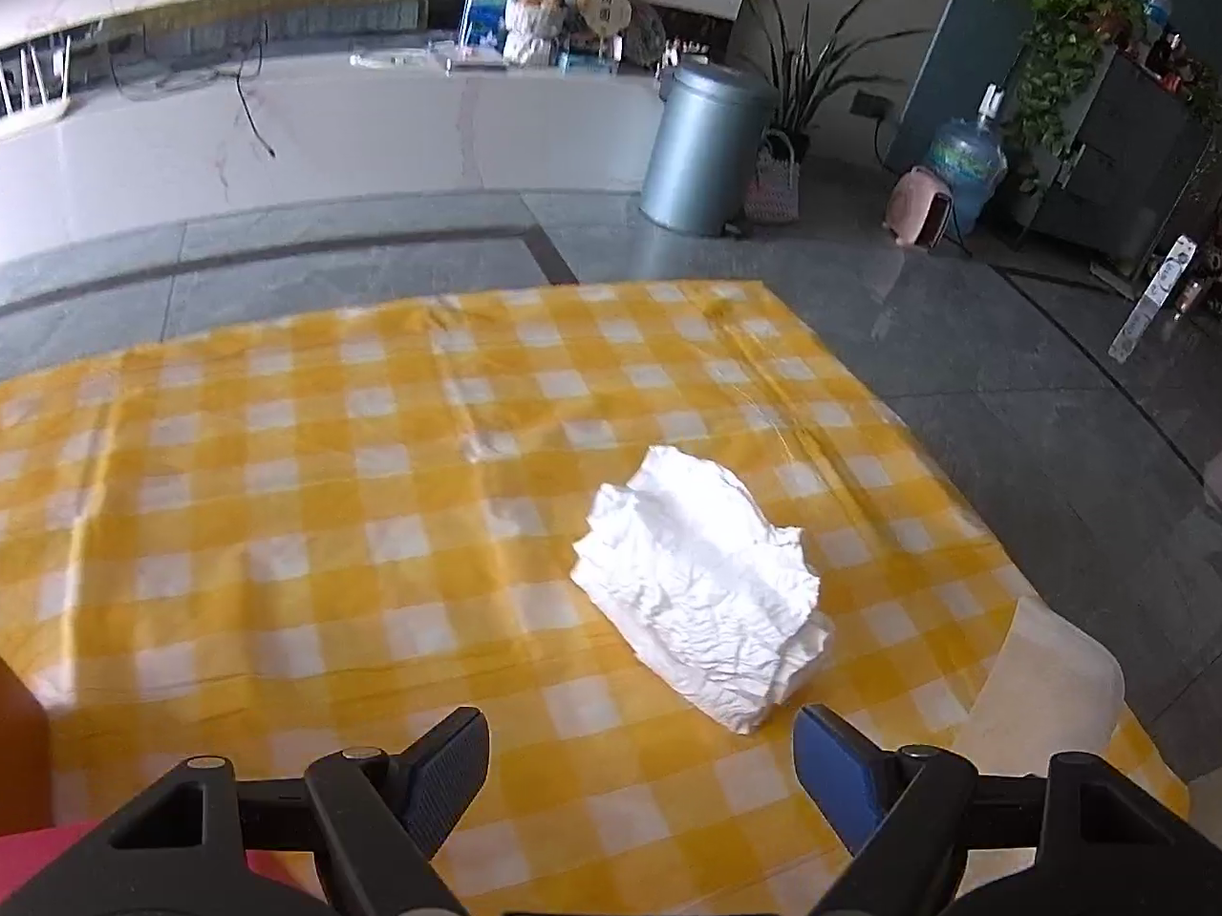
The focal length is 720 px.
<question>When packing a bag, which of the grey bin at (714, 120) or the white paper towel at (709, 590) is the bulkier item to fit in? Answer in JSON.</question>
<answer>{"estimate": "the grey bin"}</answer>
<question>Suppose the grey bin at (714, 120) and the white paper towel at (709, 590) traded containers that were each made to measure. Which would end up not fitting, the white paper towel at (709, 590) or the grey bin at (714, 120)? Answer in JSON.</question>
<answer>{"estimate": "the grey bin"}</answer>
